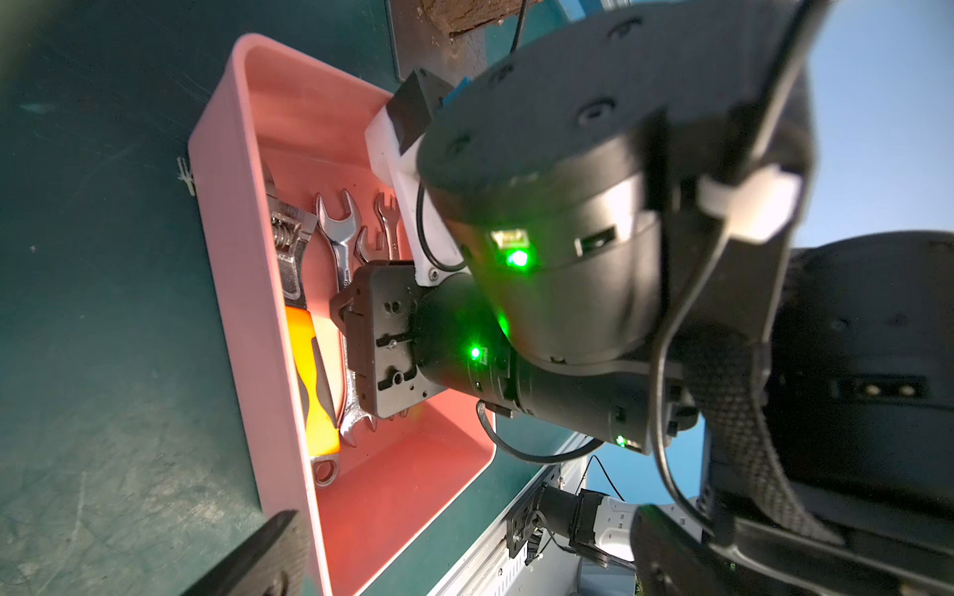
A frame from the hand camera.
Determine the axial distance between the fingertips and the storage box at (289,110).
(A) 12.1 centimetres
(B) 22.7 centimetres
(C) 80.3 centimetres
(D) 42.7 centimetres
A
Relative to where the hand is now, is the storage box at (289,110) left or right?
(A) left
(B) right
A
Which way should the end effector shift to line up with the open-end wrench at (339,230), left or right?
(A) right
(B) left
B
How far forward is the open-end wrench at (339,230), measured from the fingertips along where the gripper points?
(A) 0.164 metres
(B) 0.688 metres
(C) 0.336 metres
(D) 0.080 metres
A
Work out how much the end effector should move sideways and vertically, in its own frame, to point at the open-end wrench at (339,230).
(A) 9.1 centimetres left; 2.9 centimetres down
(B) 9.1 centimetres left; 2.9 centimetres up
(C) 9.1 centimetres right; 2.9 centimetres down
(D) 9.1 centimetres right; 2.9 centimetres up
B
